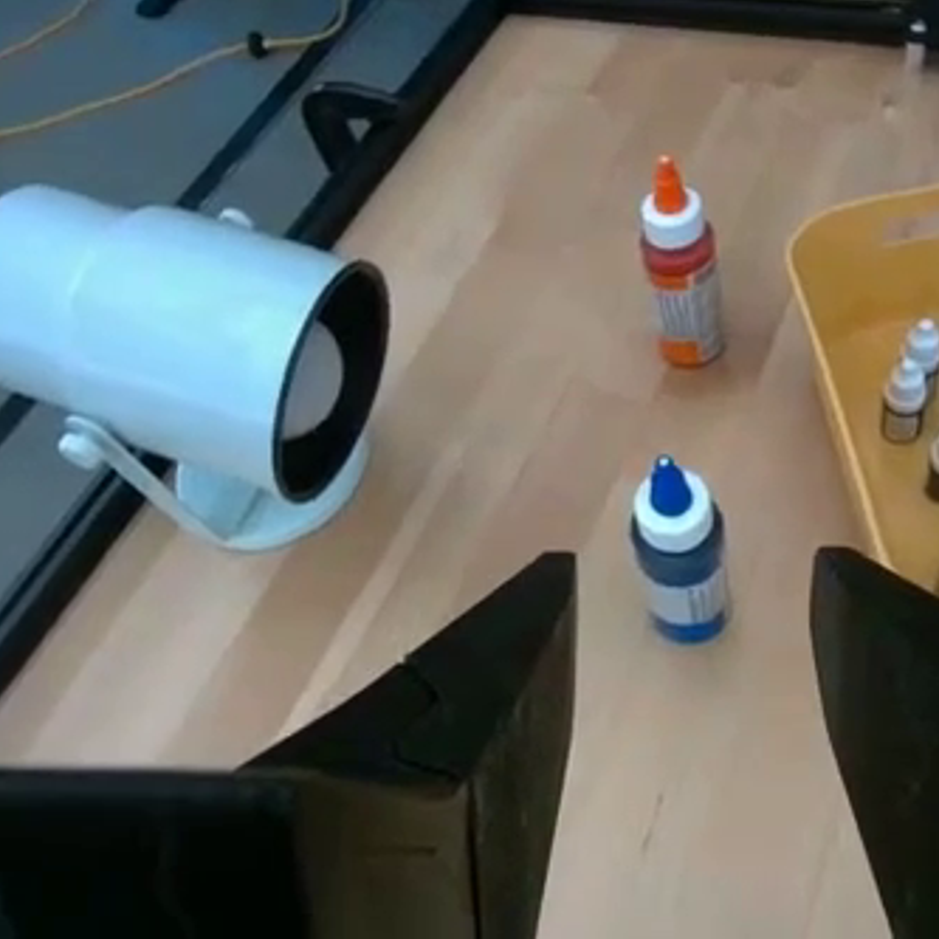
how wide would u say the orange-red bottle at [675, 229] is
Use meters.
The real width of the orange-red bottle at [675, 229] is roughly 0.03 m.
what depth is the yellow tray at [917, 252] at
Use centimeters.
The camera is separated from the yellow tray at [917, 252] by 42 cm.
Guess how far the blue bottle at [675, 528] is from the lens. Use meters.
In camera coordinates, the blue bottle at [675, 528] has a depth of 0.32 m.
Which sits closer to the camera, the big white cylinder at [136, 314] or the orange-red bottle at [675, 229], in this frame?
Between the big white cylinder at [136, 314] and the orange-red bottle at [675, 229], the one more in the foreground is the big white cylinder.
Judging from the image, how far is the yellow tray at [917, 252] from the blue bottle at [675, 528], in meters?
The estimated distance from the blue bottle at [675, 528] to the yellow tray at [917, 252] is 0.20 m.
